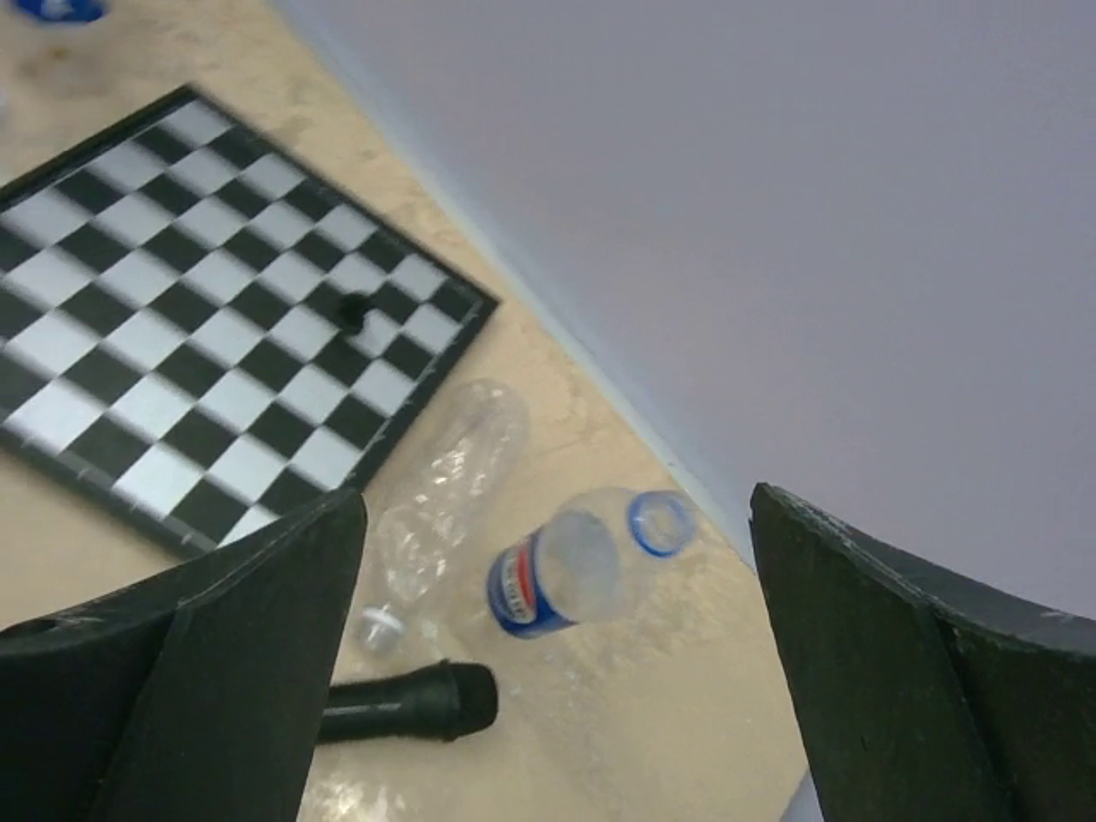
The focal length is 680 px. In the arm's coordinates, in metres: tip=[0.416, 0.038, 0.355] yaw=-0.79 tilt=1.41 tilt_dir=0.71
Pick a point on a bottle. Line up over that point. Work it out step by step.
Bottle: at (435, 506)
Where the gripper would land: (331, 693)
Gap right in the image: about 0.053 m
Gap up in the image: about 0.133 m
Image right, in the arm's axes = (cos(yaw), sin(yaw)) = (cos(-0.79), sin(-0.79)) = (0.704, -0.710)
Image up, in the arm's axes = (-sin(yaw), cos(yaw)) = (0.710, 0.704)
Move = gap right * image right + gap up * image up = 0.053 * (0.704, -0.710) + 0.133 * (0.710, 0.704) = (0.132, 0.056) m
Target = tip + move = (0.416, 0.038) + (0.132, 0.056) = (0.548, 0.094) m
Length of the move = sqrt(0.132^2 + 0.056^2) = 0.143 m
Lined up to begin with (within 0.02 m)? 0.143 >= 0.02, so no
